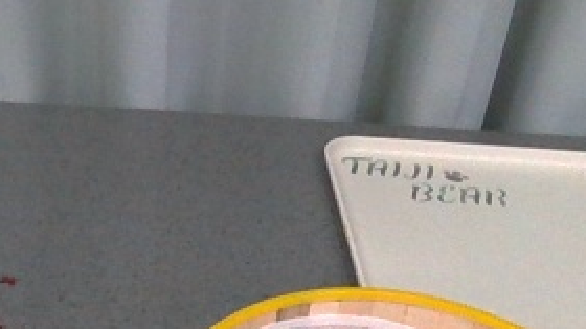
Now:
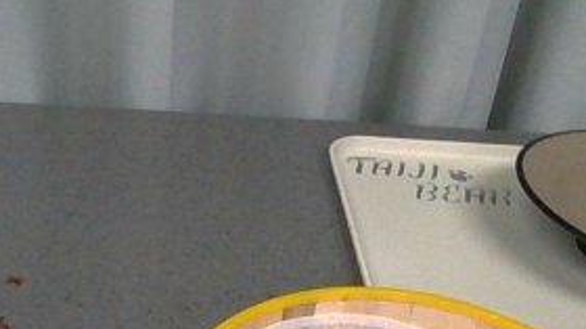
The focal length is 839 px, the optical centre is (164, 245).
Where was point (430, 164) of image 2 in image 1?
[425, 164]
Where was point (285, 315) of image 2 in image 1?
[279, 316]
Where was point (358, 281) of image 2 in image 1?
[353, 282]
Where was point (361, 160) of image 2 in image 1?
[356, 160]
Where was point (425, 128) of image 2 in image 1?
[421, 129]
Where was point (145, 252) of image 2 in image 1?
[139, 252]
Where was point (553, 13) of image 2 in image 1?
[549, 13]
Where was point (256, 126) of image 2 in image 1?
[251, 126]
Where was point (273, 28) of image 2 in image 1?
[268, 27]
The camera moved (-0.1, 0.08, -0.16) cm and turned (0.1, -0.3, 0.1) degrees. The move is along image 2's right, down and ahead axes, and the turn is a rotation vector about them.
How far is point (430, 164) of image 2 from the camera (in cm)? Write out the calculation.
In image 1: (425, 164)
Lens distortion: small
Without the rotation = (425, 164) rotated by (-0.1, 0.3, -0.1) degrees = (430, 165)
Parallax in y = 165 - 164 = 1 px, too small to triangulate
Depth ~ 72.6 cm
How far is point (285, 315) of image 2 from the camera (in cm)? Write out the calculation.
In image 1: (279, 316)
Lens distortion: small
Without the rotation = (279, 316) rotated by (-0.1, 0.3, -0.1) degrees = (284, 317)
Parallax in y = 317 - 315 = 2 px, too small to triangulate
Depth ~ 43.2 cm
